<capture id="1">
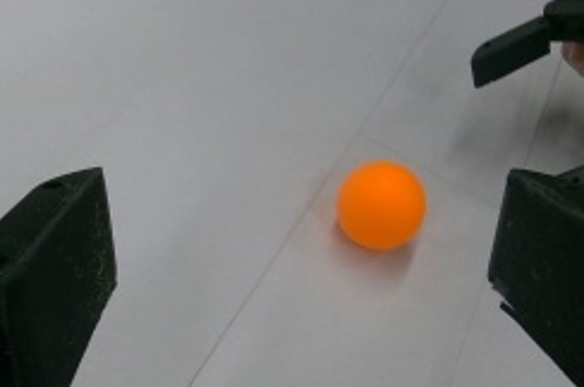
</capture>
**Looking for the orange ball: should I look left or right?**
right

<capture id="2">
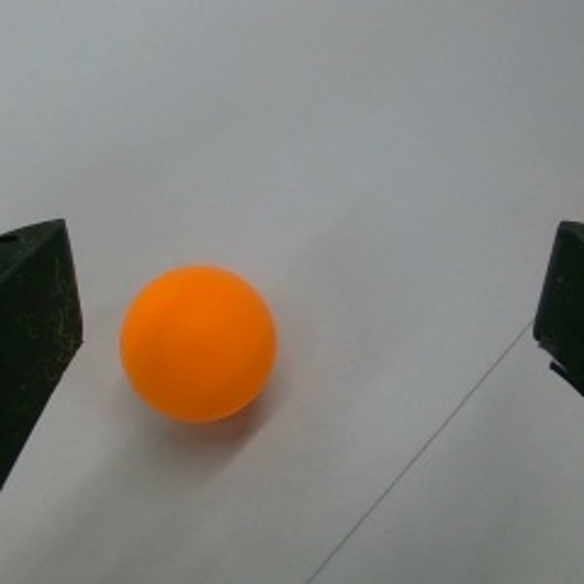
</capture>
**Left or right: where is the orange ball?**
left

